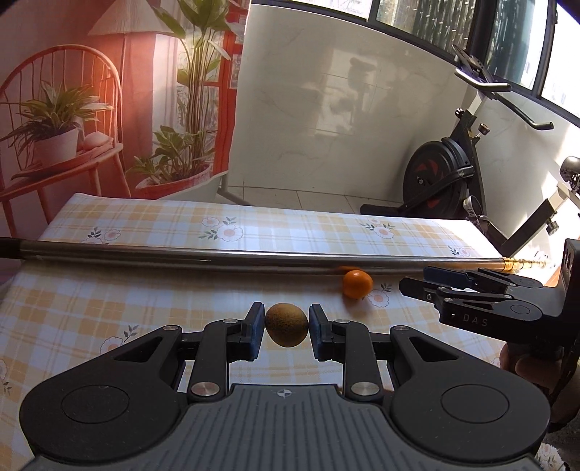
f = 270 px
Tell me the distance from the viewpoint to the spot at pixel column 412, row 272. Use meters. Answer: 0.379
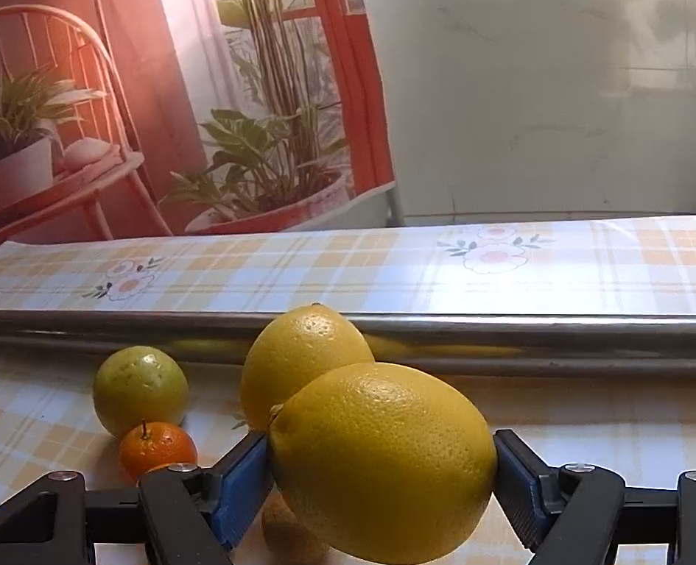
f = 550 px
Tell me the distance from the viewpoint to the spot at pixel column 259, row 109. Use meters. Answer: 1.002
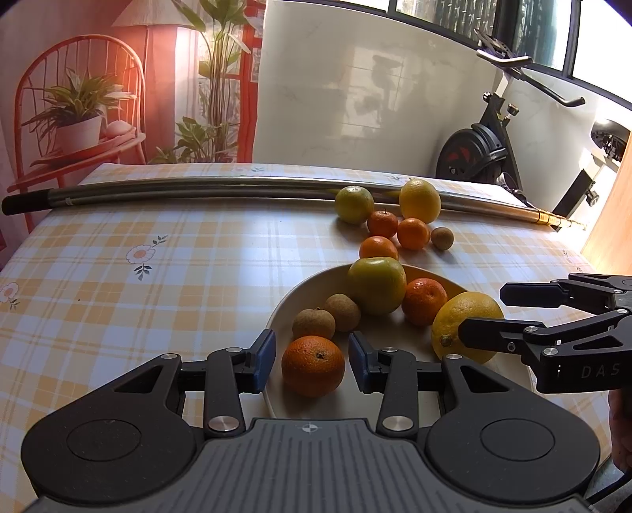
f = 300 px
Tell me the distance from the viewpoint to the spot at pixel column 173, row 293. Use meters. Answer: 0.231
